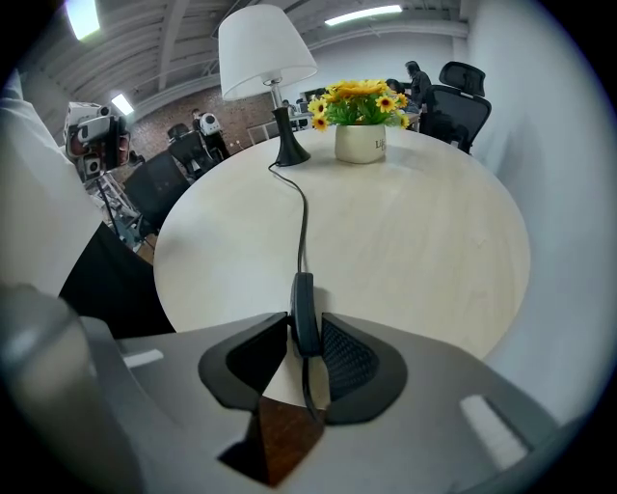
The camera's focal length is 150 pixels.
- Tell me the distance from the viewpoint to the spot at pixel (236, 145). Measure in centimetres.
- The depth is 365.3 cm.
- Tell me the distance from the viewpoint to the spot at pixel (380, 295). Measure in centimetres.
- The depth is 10.9 cm.
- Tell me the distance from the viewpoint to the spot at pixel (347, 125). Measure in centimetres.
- The depth is 23.3 cm.
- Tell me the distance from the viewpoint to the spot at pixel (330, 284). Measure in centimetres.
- The depth is 12.4 cm.
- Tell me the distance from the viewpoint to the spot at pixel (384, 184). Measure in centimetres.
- The depth is 21.0 cm.
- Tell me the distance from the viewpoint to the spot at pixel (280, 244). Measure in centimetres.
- The depth is 16.5 cm.
